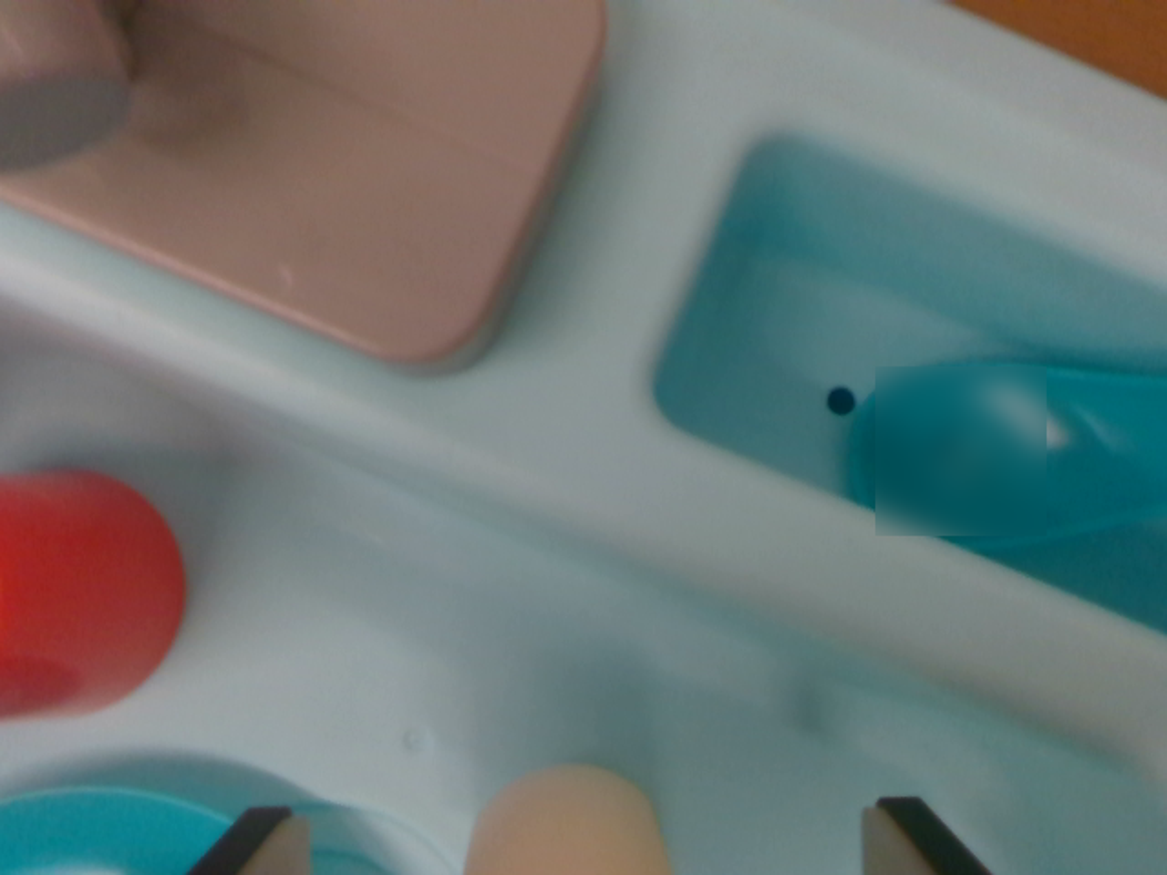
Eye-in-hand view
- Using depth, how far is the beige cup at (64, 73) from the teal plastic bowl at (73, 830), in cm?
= 13.3
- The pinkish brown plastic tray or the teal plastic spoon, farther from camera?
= teal plastic spoon
